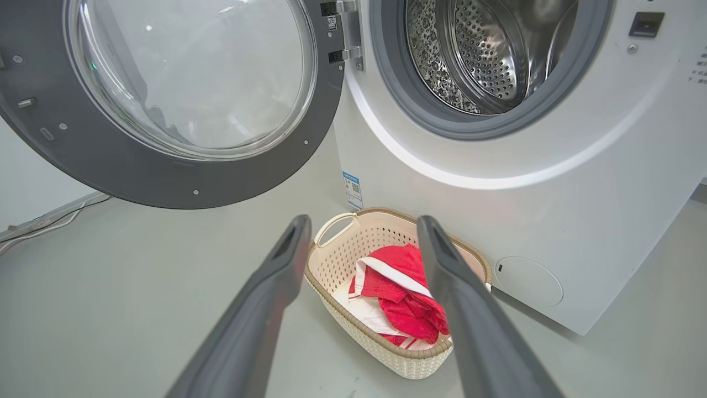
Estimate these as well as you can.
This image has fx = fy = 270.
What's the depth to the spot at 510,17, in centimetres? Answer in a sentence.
The depth of the spot at 510,17 is 58.0 centimetres.

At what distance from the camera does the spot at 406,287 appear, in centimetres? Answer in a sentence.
The spot at 406,287 has a depth from the camera of 43.3 centimetres.

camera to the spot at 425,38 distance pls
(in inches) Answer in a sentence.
The spot at 425,38 appears at a camera distance of 25.0 inches.

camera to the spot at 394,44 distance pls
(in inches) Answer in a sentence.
The spot at 394,44 sits 17.8 inches from the camera.

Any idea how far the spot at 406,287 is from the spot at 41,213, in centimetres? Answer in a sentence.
The distance from the spot at 406,287 to the spot at 41,213 is 109.4 centimetres.

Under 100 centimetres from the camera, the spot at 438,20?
yes

